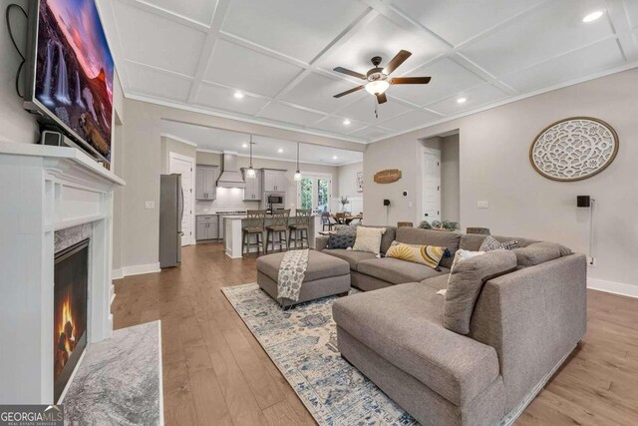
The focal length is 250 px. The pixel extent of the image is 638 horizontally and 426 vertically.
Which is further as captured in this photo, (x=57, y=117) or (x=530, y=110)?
(x=530, y=110)

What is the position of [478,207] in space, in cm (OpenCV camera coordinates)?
(292, -11, 457)

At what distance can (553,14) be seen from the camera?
2271 millimetres

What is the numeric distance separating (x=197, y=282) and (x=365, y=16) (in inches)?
151

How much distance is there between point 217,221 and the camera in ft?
25.1

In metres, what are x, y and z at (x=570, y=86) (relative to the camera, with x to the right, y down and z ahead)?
(3.53, -1.77, 3.51)

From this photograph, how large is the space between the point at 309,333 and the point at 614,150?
4.38 metres

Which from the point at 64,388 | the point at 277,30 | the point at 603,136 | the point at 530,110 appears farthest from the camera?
the point at 530,110

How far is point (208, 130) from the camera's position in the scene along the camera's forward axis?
575 cm

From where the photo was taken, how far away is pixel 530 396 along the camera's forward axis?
1.51 metres

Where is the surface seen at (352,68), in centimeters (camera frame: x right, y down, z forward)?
(43, -184, 319)

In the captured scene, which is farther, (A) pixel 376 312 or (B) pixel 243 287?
(B) pixel 243 287

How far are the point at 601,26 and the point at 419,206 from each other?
3548mm

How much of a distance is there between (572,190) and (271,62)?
4.45m

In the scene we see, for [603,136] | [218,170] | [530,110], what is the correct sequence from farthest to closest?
[218,170] → [530,110] → [603,136]

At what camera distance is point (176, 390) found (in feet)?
5.19

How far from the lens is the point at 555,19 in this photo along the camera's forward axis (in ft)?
7.65

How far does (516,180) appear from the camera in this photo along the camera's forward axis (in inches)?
161

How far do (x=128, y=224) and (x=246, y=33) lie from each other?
3.33 meters

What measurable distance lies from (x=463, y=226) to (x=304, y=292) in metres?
3.67

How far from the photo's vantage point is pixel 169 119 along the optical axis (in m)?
4.20

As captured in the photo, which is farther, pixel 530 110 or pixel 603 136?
pixel 530 110

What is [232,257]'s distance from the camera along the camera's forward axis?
210 inches
